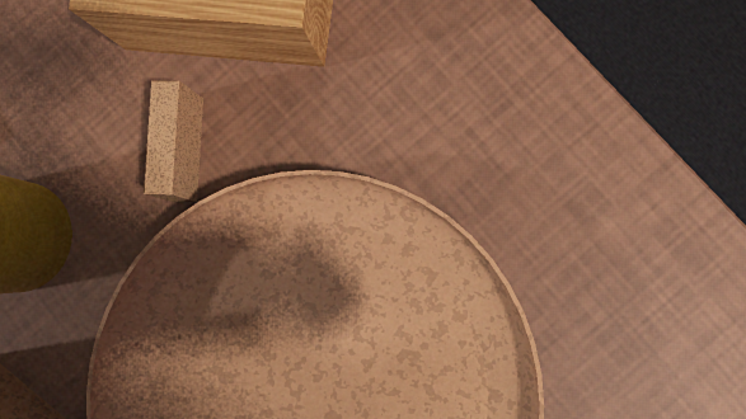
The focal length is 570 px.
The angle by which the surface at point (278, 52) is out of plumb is 0°.
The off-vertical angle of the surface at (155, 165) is 90°.
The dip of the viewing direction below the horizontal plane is 80°.
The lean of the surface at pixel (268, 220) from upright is 69°.
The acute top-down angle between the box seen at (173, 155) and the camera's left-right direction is 88°.
